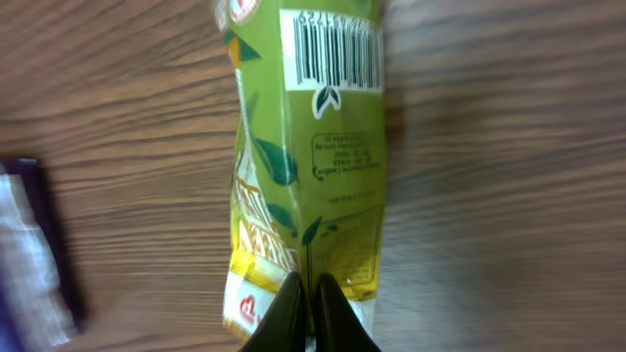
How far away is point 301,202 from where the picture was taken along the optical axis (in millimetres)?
86

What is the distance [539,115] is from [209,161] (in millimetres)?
152

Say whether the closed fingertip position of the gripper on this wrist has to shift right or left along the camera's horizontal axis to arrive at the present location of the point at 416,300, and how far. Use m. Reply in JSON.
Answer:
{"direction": "right", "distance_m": 0.053}

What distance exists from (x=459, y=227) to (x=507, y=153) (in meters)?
0.038

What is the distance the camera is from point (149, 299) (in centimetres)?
20.9

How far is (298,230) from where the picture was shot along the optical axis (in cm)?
8.6

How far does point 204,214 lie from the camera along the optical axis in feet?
0.589

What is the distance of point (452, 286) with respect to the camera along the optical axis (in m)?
0.151

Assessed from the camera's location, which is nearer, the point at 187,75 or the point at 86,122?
the point at 187,75

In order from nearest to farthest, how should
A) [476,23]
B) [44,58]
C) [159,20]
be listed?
[476,23]
[159,20]
[44,58]

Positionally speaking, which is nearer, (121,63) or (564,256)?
(564,256)

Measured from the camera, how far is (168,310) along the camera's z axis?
0.207m

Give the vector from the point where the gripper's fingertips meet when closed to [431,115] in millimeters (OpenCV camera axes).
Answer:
(52, -60, 39)

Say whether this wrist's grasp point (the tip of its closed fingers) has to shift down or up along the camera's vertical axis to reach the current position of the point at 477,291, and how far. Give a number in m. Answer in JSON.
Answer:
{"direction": "down", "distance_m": 0.020}

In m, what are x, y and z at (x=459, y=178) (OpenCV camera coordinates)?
(0.065, 0.002, 0.138)

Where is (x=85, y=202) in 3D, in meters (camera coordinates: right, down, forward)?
(-0.145, 0.018, 0.203)

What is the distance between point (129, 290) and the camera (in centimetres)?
21.3

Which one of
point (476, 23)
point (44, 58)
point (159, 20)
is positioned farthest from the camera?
point (44, 58)

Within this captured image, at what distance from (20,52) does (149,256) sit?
5.61 inches

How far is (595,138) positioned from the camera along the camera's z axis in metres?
0.120

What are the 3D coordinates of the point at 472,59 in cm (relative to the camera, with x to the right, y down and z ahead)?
(6.4, -4.6, 12.5)

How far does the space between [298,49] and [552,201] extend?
0.122 metres

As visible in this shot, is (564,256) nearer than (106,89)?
Yes

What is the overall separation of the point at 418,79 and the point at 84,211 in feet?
0.706

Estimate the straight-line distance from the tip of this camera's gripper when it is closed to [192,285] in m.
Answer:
0.129

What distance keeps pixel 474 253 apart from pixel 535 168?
0.147ft

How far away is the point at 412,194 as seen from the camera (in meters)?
0.145
